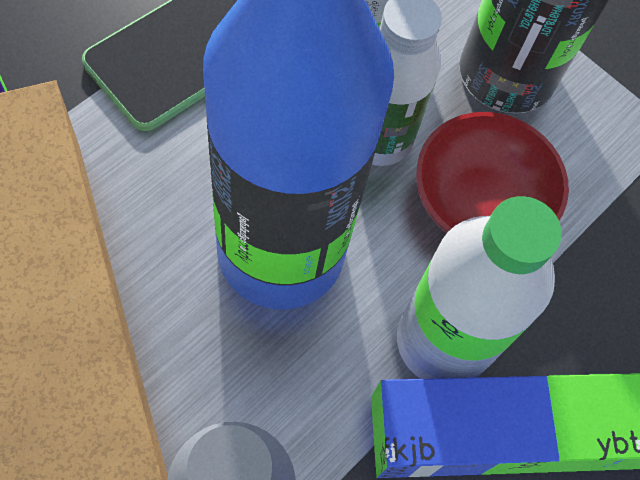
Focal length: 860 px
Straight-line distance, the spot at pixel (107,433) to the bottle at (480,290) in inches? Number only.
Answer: 7.1
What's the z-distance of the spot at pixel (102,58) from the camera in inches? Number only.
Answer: 21.5
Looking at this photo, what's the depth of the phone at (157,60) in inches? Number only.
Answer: 21.6
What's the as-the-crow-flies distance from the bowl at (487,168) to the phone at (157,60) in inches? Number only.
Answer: 8.6
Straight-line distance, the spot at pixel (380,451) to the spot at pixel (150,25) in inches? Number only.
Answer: 12.1
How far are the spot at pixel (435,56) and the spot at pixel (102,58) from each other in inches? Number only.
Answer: 8.5
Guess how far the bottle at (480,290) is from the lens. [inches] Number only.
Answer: 14.8
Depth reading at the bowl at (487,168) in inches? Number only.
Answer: 21.3
